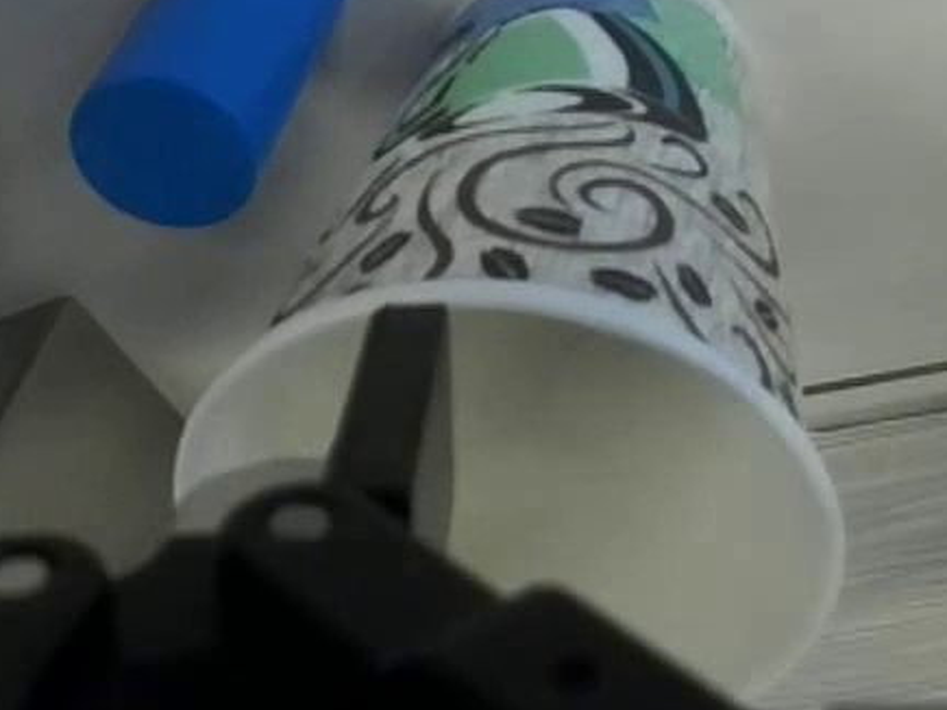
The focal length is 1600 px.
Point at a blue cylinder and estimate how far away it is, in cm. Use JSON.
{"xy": [194, 90], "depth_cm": 23.5}
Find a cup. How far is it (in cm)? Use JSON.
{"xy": [551, 214], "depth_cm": 20.2}
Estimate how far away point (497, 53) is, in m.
0.25
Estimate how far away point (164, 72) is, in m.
0.23
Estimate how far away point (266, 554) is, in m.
0.11
